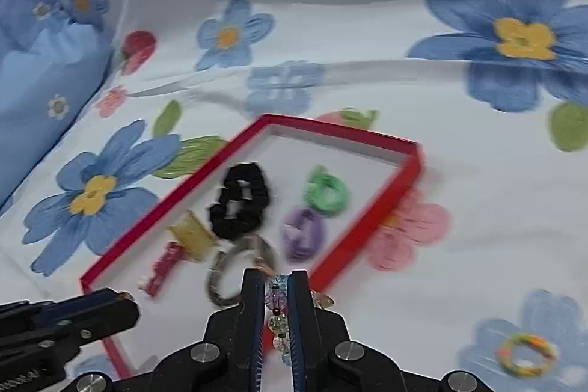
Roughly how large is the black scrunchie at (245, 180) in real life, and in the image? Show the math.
Real size: about 7.8 cm
Opposite edges: (222, 239), (259, 168)
Size in the image = sqrt((259 - 222)^2 + (239 - 168)^2) = 80 px
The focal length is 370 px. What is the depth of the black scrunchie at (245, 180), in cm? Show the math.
Distance from the camera = focal length * real size / size in the image = 370 * 7.8 / 80 = 36.1 cm
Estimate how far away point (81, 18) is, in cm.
72.6
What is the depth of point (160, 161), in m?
0.473
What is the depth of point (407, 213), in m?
0.276
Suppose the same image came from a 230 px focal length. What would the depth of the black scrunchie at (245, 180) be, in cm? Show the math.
Distance from the camera = focal length * real size / size in the image = 230 * 7.8 / 80 = 22.4 cm
